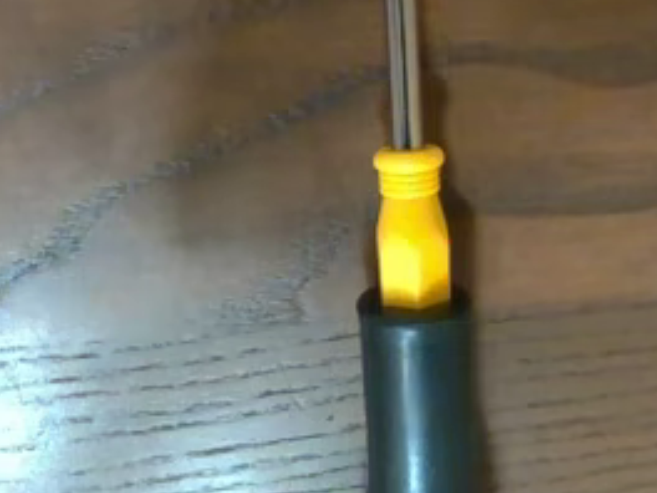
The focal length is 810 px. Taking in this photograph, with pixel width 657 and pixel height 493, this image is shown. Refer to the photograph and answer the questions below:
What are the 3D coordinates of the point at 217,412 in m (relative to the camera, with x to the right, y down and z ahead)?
(-0.019, 0.029, 0.142)

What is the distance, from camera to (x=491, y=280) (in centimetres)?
13.5

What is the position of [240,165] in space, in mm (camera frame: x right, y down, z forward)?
(-14, -13, 129)

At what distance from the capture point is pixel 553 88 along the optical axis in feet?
0.411

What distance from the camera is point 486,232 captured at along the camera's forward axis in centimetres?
13.3

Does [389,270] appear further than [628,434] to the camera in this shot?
No

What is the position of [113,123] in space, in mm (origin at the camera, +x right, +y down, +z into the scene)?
(-33, -19, 126)

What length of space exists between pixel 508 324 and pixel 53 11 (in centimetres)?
8.8

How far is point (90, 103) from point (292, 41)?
0.106 ft

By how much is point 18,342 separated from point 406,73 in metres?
0.078

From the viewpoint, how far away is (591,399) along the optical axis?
142 millimetres

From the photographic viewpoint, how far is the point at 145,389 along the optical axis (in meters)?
0.141

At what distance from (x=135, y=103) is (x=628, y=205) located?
0.265 feet

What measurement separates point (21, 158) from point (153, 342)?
3.7 cm

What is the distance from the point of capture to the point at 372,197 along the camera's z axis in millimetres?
130

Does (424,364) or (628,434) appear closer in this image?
(424,364)

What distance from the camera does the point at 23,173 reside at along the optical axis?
12.9 cm

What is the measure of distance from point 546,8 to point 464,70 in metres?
0.015

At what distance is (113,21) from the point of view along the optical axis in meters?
0.122

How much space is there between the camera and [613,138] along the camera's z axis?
128mm
